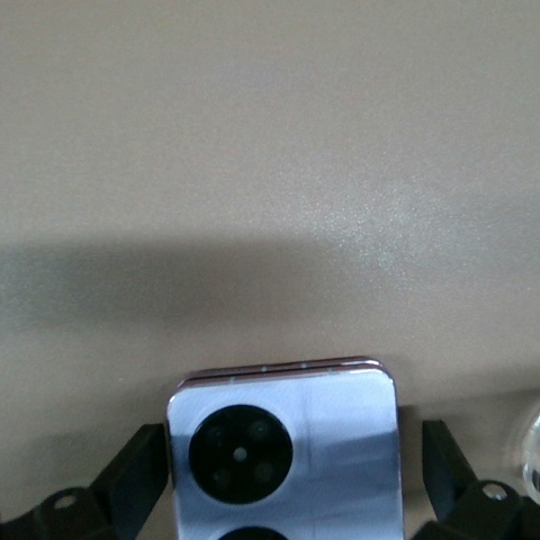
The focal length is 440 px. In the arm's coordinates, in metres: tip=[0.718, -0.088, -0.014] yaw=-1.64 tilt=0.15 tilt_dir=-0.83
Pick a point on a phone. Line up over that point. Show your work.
Phone: at (297, 451)
Where the gripper would land: (294, 430)
Gap right in the picture ≈ 0.000 m
Gap up in the picture ≈ 0.002 m
Picture right, in the arm's axes = (cos(yaw), sin(yaw)) = (cos(-1.64), sin(-1.64)) = (-0.069, -0.998)
Picture up, in the arm's axes = (-sin(yaw), cos(yaw)) = (0.998, -0.069)
Move = gap right × picture right + gap up × picture up = 0.000 × (-0.069, -0.998) + 0.002 × (0.998, -0.069) = (0.002, 0.000) m
New position = tip + move = (0.718, -0.088) + (0.002, 0.000) = (0.720, -0.088) m
Length of the move = √(0.002² + 0.000²) = 0.002 m
Lined up before moving (within 0.02 m)? 0.002 < 0.02, so yes
